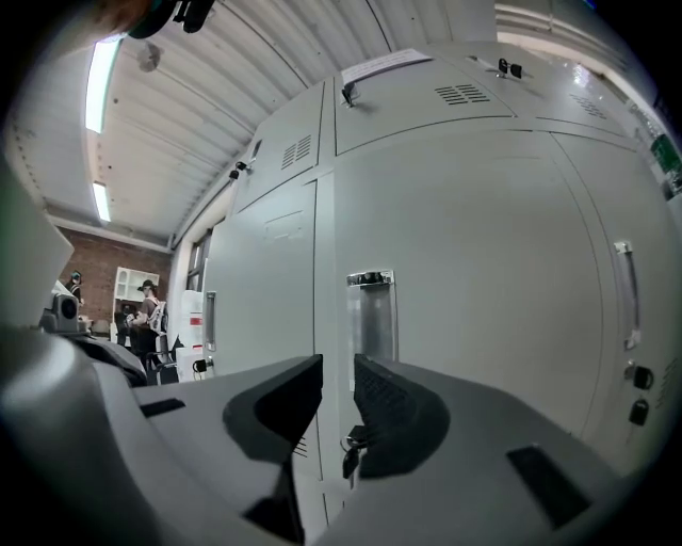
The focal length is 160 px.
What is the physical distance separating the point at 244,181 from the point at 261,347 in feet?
1.26

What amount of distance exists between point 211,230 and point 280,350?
3.19m

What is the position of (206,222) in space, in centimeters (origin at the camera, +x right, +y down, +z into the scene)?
(-220.7, -88.5, 214.6)

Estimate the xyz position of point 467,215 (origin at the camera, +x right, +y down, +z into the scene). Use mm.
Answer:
(108, -51, 111)

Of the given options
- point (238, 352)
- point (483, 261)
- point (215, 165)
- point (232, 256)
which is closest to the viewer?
point (483, 261)

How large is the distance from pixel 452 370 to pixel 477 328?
0.04 metres

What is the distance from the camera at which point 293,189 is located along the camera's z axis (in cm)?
22.1

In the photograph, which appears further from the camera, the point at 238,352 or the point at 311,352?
the point at 238,352

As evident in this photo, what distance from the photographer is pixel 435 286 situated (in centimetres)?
11.7

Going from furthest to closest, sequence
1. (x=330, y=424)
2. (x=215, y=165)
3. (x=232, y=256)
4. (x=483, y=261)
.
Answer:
(x=215, y=165)
(x=232, y=256)
(x=330, y=424)
(x=483, y=261)

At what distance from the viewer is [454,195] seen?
0.12 m

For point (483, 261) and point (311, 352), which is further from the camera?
point (311, 352)

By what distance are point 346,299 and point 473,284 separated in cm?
10.9

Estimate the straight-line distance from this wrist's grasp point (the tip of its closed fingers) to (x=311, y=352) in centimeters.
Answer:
6.4

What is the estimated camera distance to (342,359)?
14.2cm

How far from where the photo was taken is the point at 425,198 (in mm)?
131

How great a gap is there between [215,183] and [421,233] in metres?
2.48

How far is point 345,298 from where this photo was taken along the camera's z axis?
0.15m

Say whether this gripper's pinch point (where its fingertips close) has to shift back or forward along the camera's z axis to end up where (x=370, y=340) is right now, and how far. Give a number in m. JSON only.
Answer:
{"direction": "forward", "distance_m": 0.027}

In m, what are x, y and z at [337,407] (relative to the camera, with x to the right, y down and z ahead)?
(-0.002, 0.134, 0.136)

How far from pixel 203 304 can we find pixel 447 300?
15.12 inches

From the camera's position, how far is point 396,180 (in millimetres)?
148

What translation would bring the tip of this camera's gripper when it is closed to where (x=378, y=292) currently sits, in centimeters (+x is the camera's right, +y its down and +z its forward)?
(4.1, -3.8, 3.1)

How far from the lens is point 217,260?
10.48 inches

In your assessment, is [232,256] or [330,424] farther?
[232,256]

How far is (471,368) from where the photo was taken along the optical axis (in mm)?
92

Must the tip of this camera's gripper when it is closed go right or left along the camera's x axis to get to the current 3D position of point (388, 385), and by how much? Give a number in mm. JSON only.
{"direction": "right", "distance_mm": 31}
